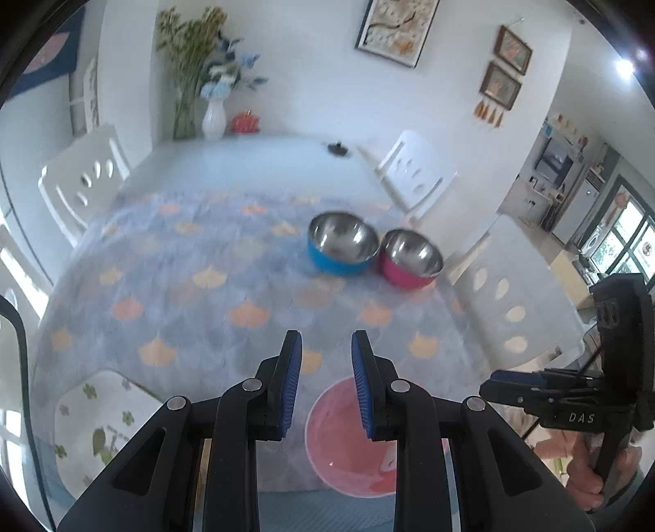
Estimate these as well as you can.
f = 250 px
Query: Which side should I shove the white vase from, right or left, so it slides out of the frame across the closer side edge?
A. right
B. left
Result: A. right
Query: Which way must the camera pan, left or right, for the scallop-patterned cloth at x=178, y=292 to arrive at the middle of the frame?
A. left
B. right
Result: A. left
